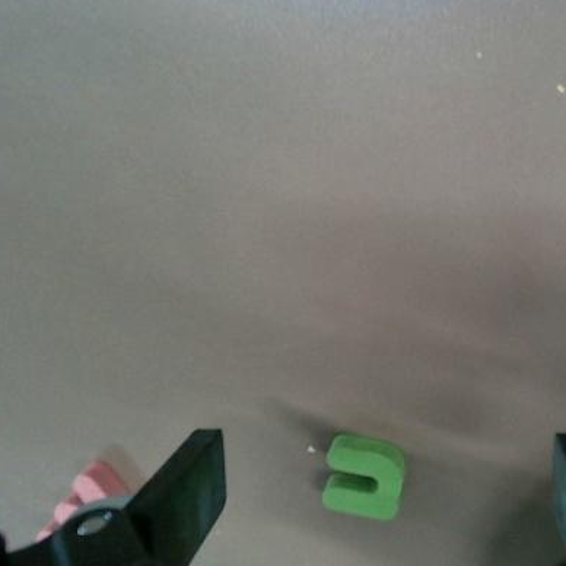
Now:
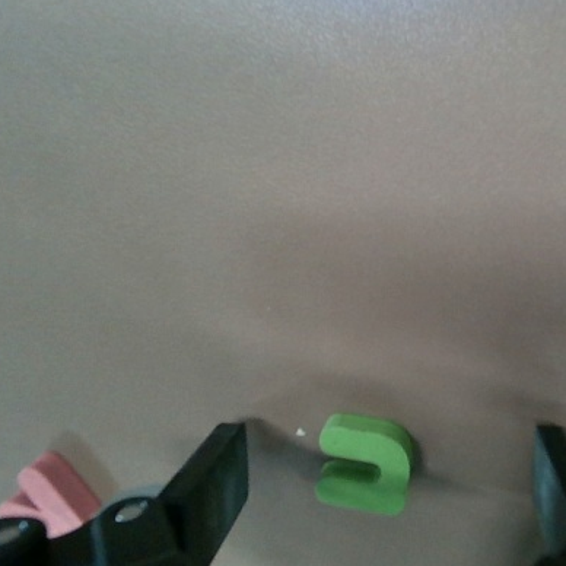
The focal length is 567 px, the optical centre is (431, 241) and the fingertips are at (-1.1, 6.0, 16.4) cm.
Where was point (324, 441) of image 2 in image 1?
[330, 458]
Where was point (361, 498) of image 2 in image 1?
[361, 505]
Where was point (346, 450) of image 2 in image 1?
[349, 465]
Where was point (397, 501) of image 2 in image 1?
[392, 507]
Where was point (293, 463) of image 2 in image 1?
[304, 472]
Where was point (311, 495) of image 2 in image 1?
[319, 500]
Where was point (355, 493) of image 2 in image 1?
[356, 501]
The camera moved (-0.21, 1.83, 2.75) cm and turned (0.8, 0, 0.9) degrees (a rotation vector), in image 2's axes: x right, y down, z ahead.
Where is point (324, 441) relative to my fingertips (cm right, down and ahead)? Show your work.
In image 1: (330, 458)
Lens distortion: small
Corrected for the turn = (330, 458) rotated by (-0.8, 0, -0.9) degrees = (333, 469)
Parallax in y = 469 - 441 = 28 px
Pixels from centre = 469 - 241 = 228 px
Depth = (focal length · move down - pixels from centre · move ahead) / parallax = (567 · 1.83 - 228 · 2.75) / 28 = (1037.61 - 627) / 28 = 410.61 / 28 = 14.7 cm
Right of the camera = (x - centre x) · depth / focal length = (324 - 431) · 14.7 / 567 = -2.8 cm
Down from the camera = (y - centre y) · depth / focal length = (441 - 241) · 14.7 / 567 = 5.2 cm
From the fingertips = (right, down, depth) - fingertips = (-2.8, 5.2, 14.7) - (-1.1, 6.0, 16.4) = (-1.7, -0.8, -1.7) cm
Between the fingers? yes
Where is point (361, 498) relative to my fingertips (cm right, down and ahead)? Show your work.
In image 1: (361, 505)
Lens distortion: small, but the parallax is too slight for a reliable depth
Depth by eye ≈ 14.6 cm
Right of the camera = (x - centre x) · depth / focal length = (361 - 431) · 14.6 / 567 = -1.8 cm
Down from the camera = (y - centre y) · depth / focal length = (498 - 241) · 14.6 / 567 = 6.6 cm
From the fingertips = (right, down, depth) - fingertips = (-1.8, 6.6, 14.6) - (-1.1, 6.0, 16.4) = (-0.7, 0.6, -1.8) cm
Between the fingers? yes
